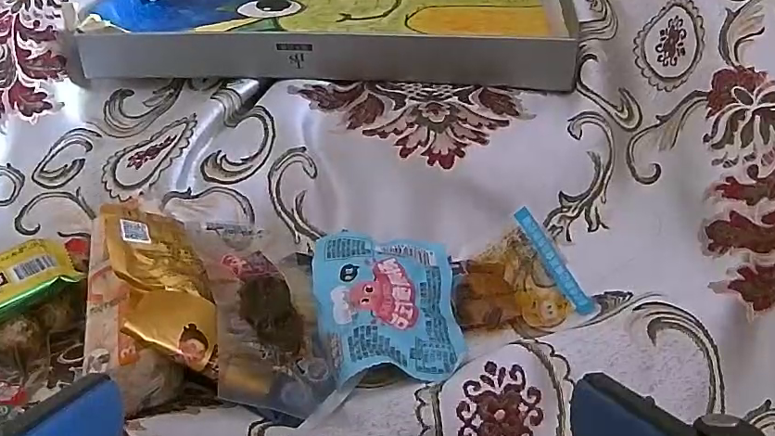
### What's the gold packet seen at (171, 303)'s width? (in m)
0.035 meters

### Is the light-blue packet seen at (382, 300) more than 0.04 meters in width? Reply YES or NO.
YES

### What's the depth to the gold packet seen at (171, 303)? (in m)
0.275 meters

